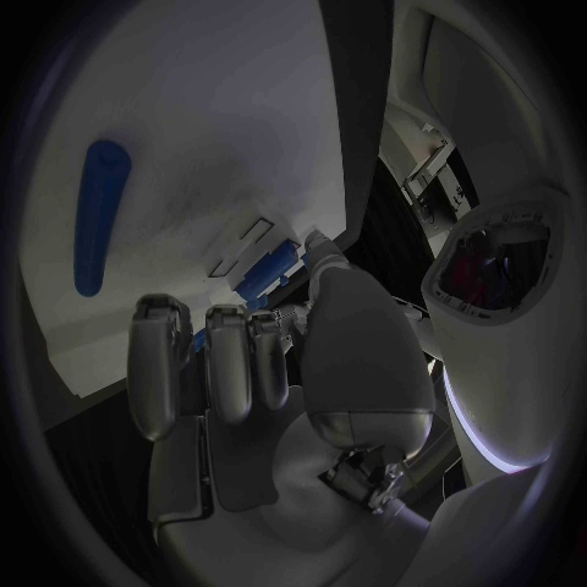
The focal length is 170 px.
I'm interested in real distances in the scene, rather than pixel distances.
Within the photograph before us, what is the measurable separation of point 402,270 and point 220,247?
1378mm

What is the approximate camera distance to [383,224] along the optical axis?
3.666 ft

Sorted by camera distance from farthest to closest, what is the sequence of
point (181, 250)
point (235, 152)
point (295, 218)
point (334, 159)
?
point (295, 218) > point (334, 159) > point (181, 250) > point (235, 152)

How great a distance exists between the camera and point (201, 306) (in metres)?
0.172

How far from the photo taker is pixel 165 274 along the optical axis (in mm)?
93

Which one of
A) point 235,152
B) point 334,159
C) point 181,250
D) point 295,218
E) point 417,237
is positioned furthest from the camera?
point 417,237

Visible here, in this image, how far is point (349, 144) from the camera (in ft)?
0.335

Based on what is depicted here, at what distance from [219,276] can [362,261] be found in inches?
50.48

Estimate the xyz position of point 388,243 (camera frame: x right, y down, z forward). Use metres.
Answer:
(0.766, -0.305, 1.129)

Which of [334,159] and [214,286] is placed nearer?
[334,159]

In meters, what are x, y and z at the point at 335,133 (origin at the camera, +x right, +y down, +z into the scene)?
(0.030, -0.082, 0.086)

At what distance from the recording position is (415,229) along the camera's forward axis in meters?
1.024

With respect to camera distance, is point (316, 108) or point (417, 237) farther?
point (417, 237)

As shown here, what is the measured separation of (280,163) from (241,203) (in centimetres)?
3.0

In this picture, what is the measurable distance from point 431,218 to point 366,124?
1.475m

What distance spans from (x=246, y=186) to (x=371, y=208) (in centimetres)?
131.6

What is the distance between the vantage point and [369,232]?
1170 millimetres

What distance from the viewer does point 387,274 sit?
3.834 feet

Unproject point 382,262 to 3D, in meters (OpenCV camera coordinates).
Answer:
(0.727, -0.193, 1.171)

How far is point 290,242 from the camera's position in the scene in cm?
13.5

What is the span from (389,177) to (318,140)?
1.361 meters

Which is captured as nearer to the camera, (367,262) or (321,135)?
(321,135)

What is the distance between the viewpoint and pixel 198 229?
86 mm
